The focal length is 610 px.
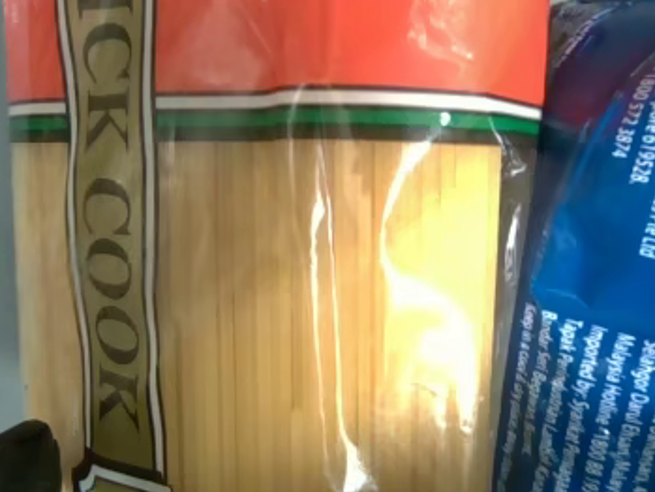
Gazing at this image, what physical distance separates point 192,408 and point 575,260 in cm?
5.4

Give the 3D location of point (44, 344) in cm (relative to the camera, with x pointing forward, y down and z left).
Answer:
(9.4, 1.5, 4.2)

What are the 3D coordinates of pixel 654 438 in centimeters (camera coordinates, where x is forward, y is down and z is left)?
(7.5, 2.5, -4.2)

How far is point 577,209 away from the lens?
0.077 m

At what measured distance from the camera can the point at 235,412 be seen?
0.264 ft

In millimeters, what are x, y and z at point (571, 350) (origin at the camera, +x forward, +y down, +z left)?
(77, 13, -32)

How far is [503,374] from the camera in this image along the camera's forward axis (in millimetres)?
82

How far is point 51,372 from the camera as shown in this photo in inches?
3.67

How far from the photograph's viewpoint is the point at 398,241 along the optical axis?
0.245ft

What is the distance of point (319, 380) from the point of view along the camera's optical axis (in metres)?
0.077

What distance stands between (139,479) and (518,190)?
0.214 feet

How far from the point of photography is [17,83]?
0.092 m

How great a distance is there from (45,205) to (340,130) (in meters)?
0.047

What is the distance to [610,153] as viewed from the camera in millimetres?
74

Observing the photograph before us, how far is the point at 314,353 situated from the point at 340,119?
1.15 inches

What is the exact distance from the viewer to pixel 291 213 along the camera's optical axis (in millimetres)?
76

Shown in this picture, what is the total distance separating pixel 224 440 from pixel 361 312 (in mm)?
25

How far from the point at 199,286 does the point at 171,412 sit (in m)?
0.018
